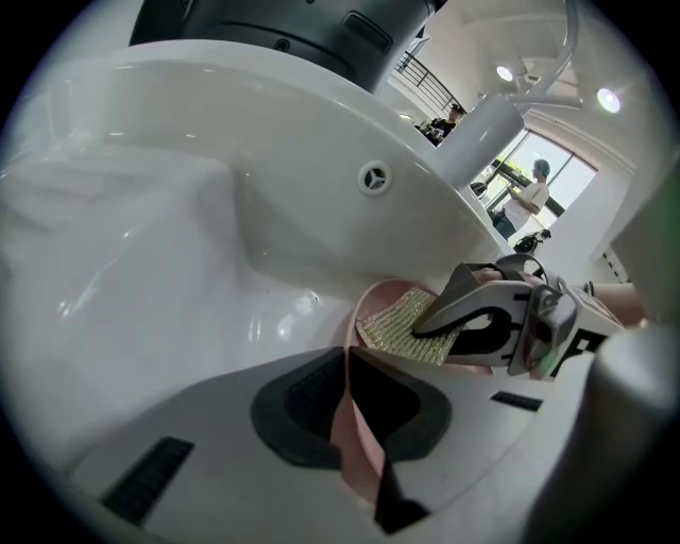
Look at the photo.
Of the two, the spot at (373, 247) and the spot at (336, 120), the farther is the spot at (373, 247).
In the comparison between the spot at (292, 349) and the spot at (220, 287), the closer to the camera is the spot at (220, 287).
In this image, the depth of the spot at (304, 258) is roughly 15 cm.
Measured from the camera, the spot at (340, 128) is 8 cm away.
